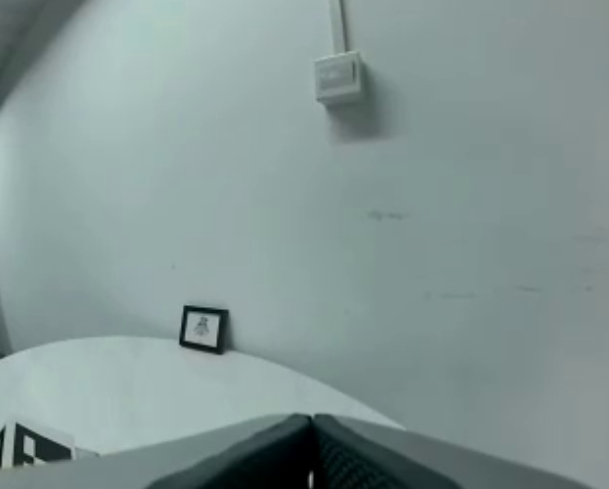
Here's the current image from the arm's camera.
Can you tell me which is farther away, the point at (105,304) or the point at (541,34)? point at (105,304)
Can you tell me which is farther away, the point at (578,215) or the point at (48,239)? point at (48,239)
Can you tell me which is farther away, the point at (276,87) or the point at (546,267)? point at (276,87)
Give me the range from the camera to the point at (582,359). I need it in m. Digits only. 0.402
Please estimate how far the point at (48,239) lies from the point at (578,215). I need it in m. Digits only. 1.894
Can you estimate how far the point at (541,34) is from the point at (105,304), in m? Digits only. 1.452
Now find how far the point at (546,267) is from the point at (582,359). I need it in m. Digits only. 0.198
